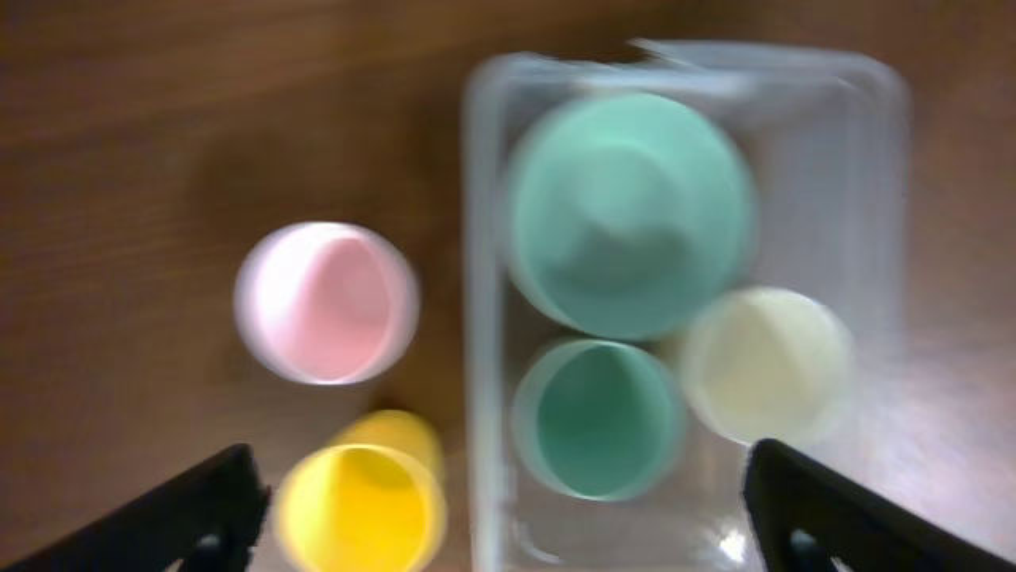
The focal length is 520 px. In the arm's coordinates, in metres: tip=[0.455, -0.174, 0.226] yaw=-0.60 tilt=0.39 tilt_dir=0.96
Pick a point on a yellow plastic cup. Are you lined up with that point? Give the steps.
Yellow plastic cup: at (361, 498)
Where the gripper would land: (506, 317)
Gap right in the picture ≈ -0.090 m
Gap up in the picture ≈ -0.113 m
Picture right, in the arm's axes = (cos(yaw), sin(yaw)) = (cos(-0.60), sin(-0.60)) = (0.825, -0.565)
Picture up, in the arm's axes = (-sin(yaw), cos(yaw)) = (0.565, 0.825)
Move = gap right × picture right + gap up × picture up = -0.090 × (0.825, -0.565) + (-0.113) × (0.565, 0.825) = (-0.138, -0.042) m
Target = tip + move = (0.455, -0.174) + (-0.138, -0.042) = (0.317, -0.216) m
Distance to move = √((-0.138)² + (-0.042)²) = 0.144 m
Lined up (within 0.02 m)? 0.144 ≥ 0.02, so no
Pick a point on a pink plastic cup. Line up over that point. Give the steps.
Pink plastic cup: at (326, 299)
Where the gripper would land: (506, 317)
Gap right in the picture ≈ -0.098 m
Gap up in the picture ≈ 0.014 m
Picture right, in the arm's axes = (cos(yaw), sin(yaw)) = (cos(-0.60), sin(-0.60)) = (0.825, -0.565)
Picture up, in the arm's axes = (-sin(yaw), cos(yaw)) = (0.565, 0.825)
Move = gap right × picture right + gap up × picture up = -0.098 × (0.825, -0.565) + 0.014 × (0.565, 0.825) = (-0.073, 0.067) m
Target = tip + move = (0.455, -0.174) + (-0.073, 0.067) = (0.382, -0.107) m
Distance to move = √((-0.073)² + 0.067²) = 0.099 m
Lined up before moving (within 0.02 m)? 0.099 ≥ 0.02, so no
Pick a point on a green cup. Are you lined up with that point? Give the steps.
Green cup: at (632, 196)
Where the gripper would land: (506, 317)
Gap right in the picture ≈ 0.072 m
Gap up in the picture ≈ 0.075 m
Picture right, in the arm's axes = (cos(yaw), sin(yaw)) = (cos(-0.60), sin(-0.60)) = (0.825, -0.565)
Picture up, in the arm's axes = (-sin(yaw), cos(yaw)) = (0.565, 0.825)
Move = gap right × picture right + gap up × picture up = 0.072 × (0.825, -0.565) + 0.075 × (0.565, 0.825) = (0.102, 0.021) m
Target = tip + move = (0.455, -0.174) + (0.102, 0.021) = (0.557, -0.153) m
Distance to move = √(0.102² + 0.021²) = 0.104 m
Lined up (within 0.02 m)? 0.104 ≥ 0.02, so no
